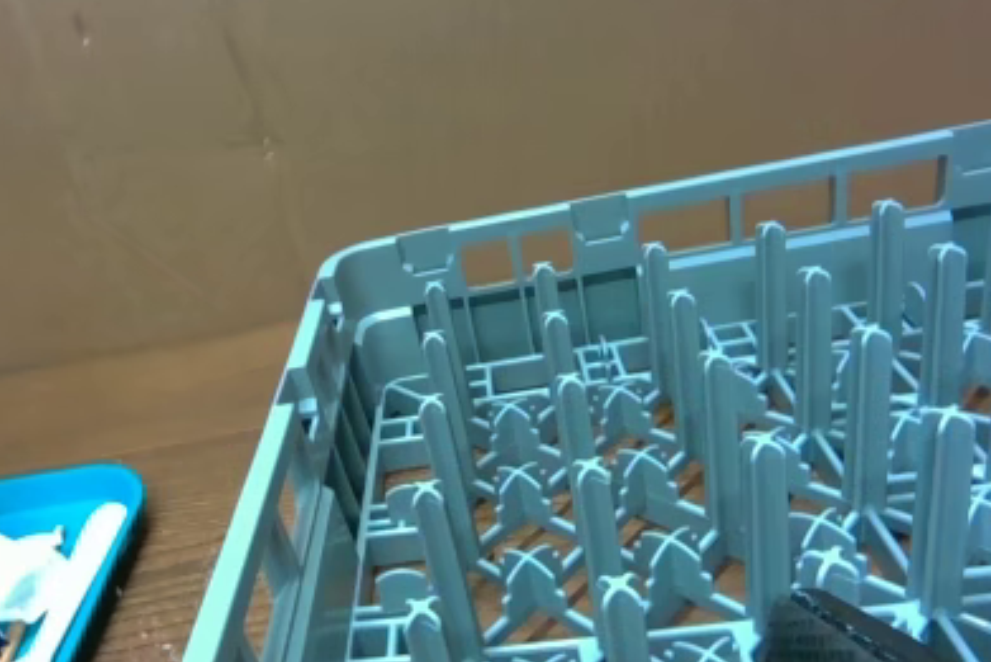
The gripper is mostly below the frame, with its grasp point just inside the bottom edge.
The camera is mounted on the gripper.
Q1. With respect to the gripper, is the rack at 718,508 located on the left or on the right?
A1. right

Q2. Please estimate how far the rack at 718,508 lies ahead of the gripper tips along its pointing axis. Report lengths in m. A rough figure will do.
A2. ~0.19 m

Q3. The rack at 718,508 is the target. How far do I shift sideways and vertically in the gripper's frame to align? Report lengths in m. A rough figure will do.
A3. right 0.13 m / down 0.13 m

